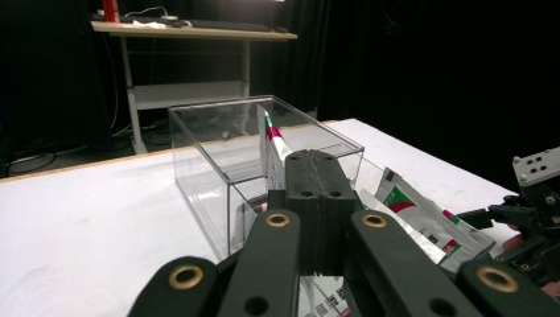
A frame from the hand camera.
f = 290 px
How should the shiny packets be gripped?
Gently, without puncturing them
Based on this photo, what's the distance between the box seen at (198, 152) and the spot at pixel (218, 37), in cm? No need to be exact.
Approx. 130 cm
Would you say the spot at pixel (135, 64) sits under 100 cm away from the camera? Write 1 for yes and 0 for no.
0
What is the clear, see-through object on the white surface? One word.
Box
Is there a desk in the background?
Yes, behind the white table
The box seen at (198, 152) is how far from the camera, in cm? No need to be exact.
Approx. 28 cm
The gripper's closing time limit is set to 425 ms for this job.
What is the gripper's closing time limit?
425 ms
